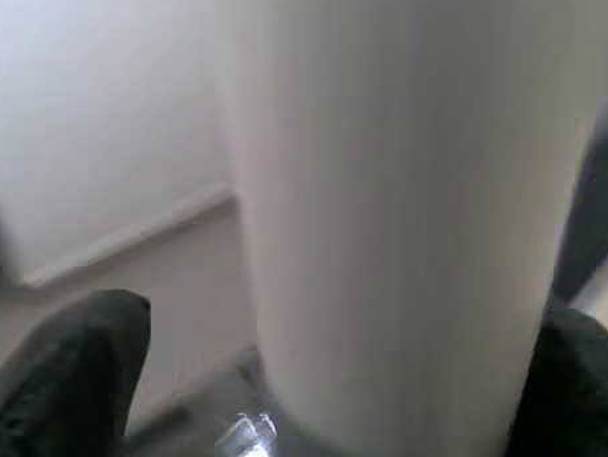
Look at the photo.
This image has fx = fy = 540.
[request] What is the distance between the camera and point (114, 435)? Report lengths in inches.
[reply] 2.8 in
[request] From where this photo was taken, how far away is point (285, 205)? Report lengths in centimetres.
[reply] 5.1 cm
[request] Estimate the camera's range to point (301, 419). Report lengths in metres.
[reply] 0.064 m
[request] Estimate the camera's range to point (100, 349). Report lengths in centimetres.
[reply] 7.5 cm
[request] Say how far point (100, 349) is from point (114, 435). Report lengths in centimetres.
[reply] 1.2 cm
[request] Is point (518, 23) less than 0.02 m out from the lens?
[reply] Nope
